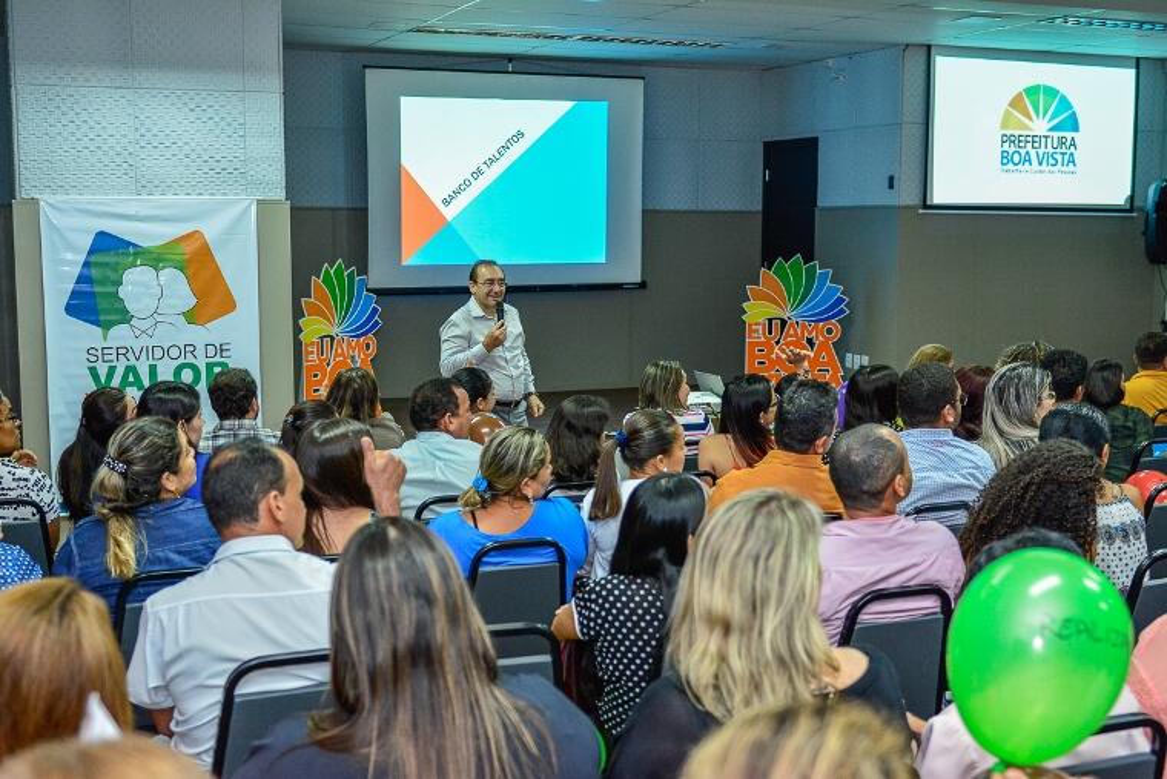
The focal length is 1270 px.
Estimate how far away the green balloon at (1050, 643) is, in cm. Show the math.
Opposite edges: (1039, 546), (1039, 766)
Real span: about 26.7 cm
Span in the image = 766 - 546 = 220 px
Depth = focal length * real span / span in the image = 1270 * 26.7 / 220 = 154.1 cm
